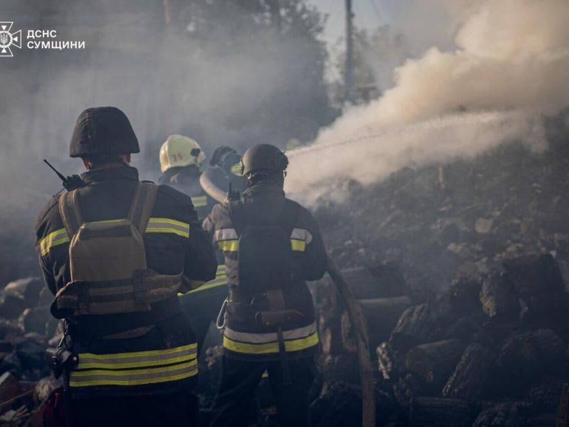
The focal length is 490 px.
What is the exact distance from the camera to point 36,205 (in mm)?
12262

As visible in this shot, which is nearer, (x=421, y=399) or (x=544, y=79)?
(x=421, y=399)

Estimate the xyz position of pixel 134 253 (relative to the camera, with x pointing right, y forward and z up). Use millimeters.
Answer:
(-762, 2489, -204)

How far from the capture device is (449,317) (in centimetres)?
522

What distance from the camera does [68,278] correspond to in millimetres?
2540

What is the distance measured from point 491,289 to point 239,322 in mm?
2900

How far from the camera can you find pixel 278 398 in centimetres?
345

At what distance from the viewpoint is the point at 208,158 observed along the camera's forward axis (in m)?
15.5

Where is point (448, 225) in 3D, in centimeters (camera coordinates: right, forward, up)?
(251, 749, -18)

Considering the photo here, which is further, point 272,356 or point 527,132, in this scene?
point 527,132

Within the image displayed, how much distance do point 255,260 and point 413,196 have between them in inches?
223

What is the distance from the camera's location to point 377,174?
9374 mm

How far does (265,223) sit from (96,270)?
135 cm

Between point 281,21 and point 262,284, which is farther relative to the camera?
point 281,21

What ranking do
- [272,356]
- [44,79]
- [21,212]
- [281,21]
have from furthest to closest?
1. [281,21]
2. [44,79]
3. [21,212]
4. [272,356]

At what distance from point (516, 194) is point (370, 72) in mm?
20172

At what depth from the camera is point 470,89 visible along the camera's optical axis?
28.3 feet

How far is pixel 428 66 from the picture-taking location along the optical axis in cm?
889

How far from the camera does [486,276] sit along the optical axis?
17.2 feet

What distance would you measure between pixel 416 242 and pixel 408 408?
11.8 ft

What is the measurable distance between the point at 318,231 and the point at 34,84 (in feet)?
48.2

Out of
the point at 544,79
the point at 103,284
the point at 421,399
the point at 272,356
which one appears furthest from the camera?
the point at 544,79

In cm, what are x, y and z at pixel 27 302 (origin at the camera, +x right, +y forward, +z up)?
(-442, 847, -153)
